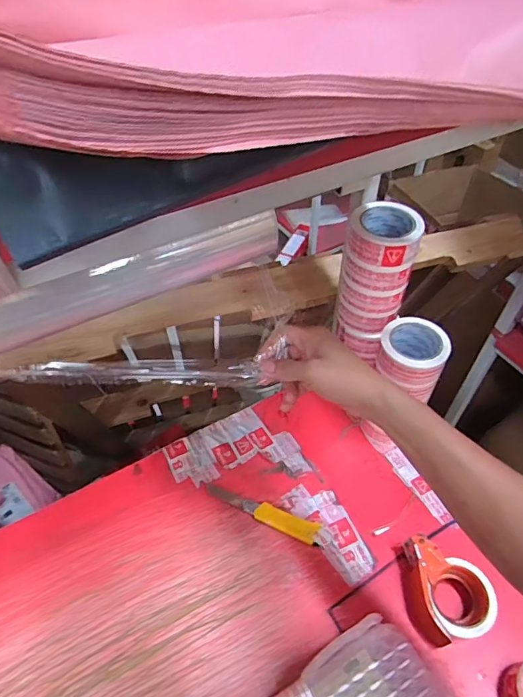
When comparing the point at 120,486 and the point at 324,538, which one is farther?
the point at 120,486

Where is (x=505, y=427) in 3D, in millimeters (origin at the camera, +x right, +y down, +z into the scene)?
(691, 226, 1235)

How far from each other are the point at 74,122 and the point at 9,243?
0.07 meters

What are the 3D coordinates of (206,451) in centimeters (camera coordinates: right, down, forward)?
(-10.2, 19.4, 84.5)

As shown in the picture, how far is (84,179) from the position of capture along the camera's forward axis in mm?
220

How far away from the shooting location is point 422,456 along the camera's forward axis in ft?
1.36

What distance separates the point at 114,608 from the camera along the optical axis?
67.4 centimetres

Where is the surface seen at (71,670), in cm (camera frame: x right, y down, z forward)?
(-26.6, 45.3, 62.3)

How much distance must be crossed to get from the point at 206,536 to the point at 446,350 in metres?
0.49

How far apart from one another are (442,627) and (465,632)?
3.0cm

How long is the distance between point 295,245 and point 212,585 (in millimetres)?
1954

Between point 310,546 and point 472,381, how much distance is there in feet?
2.34

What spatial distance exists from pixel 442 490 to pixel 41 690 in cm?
61.5

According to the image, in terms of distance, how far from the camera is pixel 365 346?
800mm

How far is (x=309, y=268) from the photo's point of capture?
90.8 centimetres

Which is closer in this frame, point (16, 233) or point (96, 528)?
point (16, 233)

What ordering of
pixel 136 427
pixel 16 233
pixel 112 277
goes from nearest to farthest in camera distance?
pixel 16 233 → pixel 112 277 → pixel 136 427

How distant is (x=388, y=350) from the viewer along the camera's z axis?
0.70 meters

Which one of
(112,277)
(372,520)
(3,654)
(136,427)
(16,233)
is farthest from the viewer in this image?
(136,427)

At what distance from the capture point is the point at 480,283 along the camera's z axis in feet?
3.84

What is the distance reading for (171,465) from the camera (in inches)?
32.71

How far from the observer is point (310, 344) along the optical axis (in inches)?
18.36

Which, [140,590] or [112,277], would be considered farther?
[140,590]
